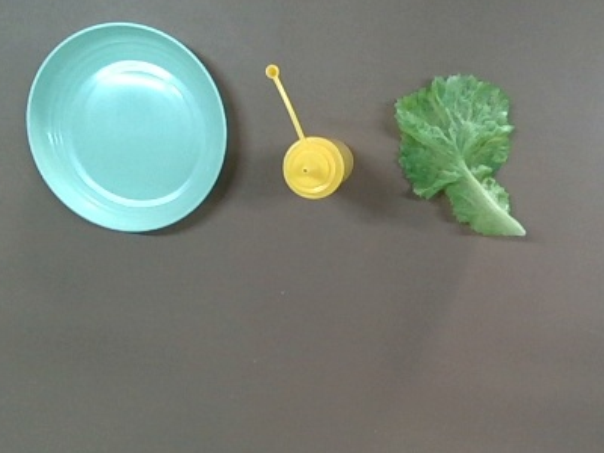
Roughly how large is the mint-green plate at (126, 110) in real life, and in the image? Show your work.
Actual span ~ 19.9 cm
Opposite edges: (126, 23), (126, 230)
Apparent span = 230 - 23 = 207 px
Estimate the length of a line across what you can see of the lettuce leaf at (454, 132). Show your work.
Actual span ~ 14.1 cm
Opposite edges: (448, 77), (465, 223)
Apparent span = sqrt((465 - 448)**2 + (223 - 77)**2) = 147 px
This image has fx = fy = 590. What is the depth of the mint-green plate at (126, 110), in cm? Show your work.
Depth = focal length * actual span / apparent span = 590 * 19.9 / 207 = 56.7 cm
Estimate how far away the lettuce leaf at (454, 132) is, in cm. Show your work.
Depth = focal length * actual span / apparent span = 590 * 14.1 / 147 = 56.6 cm
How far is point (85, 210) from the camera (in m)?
0.586
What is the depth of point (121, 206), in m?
0.594
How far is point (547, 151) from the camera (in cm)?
58.0
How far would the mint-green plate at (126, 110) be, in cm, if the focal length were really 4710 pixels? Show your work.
Depth = focal length * actual span / apparent span = 4710 * 19.9 / 207 = 452.8 cm
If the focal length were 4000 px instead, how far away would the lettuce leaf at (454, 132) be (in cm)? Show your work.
Depth = focal length * actual span / apparent span = 4000 * 14.1 / 147 = 383.7 cm
